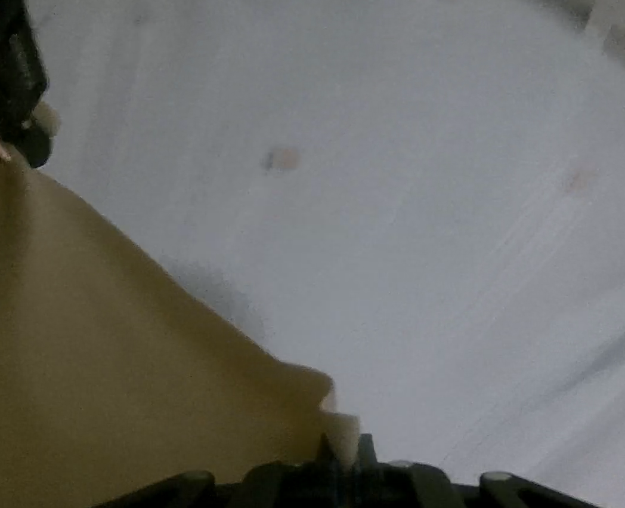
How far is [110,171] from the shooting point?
0.59 metres

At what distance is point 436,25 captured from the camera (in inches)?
27.03

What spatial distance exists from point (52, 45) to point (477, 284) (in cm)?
91.6

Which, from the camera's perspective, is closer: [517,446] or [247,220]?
[517,446]

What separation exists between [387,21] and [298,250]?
455mm

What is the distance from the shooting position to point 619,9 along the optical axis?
67.1 cm

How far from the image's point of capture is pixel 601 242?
0.53 metres

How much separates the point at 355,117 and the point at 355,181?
107 millimetres

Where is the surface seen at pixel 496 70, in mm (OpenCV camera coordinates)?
(293, -319, 649)

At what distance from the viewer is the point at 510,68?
652 mm

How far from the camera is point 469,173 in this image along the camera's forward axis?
22.55 inches

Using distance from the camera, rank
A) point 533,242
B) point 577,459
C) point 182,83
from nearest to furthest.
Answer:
point 577,459 → point 533,242 → point 182,83

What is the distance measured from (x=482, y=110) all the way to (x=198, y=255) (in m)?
0.46

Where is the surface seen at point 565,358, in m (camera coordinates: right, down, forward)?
(0.313, 0.120, 0.471)

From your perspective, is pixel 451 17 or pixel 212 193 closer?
pixel 212 193

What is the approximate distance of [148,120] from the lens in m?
0.62

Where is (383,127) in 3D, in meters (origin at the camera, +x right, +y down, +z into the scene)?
(0.096, -0.181, 0.602)

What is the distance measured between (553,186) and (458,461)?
1.325 ft

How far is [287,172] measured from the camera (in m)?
0.58

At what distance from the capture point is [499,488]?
0.08 m

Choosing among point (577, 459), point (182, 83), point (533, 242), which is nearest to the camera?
point (577, 459)

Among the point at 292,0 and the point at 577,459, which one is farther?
the point at 292,0

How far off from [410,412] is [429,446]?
46 mm
